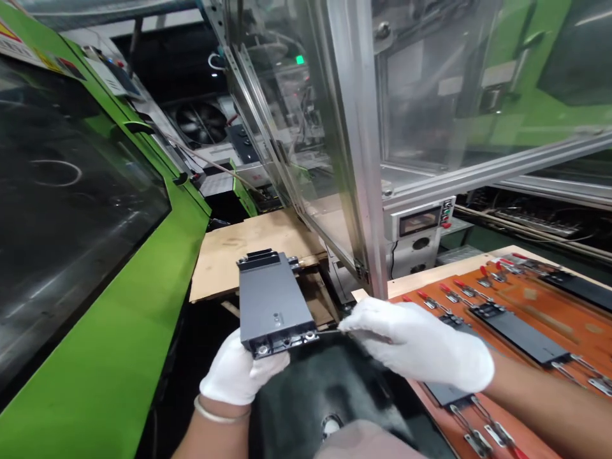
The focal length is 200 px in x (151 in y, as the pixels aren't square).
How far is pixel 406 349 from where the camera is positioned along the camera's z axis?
0.186m

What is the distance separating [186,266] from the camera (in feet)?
2.691

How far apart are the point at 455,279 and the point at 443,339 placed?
78.6 cm

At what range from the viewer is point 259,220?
3.467 feet

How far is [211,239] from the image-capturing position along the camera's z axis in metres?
1.001

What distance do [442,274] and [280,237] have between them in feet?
2.340

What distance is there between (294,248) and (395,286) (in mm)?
474

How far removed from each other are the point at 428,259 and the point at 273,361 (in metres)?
1.311

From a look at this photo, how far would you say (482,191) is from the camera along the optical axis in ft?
5.734

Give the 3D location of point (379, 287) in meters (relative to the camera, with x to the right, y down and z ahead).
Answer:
(0.134, 0.142, 0.367)

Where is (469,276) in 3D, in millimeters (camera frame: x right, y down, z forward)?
(662, 255, 816)

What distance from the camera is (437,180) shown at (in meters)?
0.249

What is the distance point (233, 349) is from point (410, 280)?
0.824 meters

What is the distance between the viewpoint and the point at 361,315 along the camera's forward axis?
0.208 metres

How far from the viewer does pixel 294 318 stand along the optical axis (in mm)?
245

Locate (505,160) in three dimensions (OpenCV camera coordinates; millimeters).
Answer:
(253, -116, 257)

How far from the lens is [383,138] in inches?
44.70
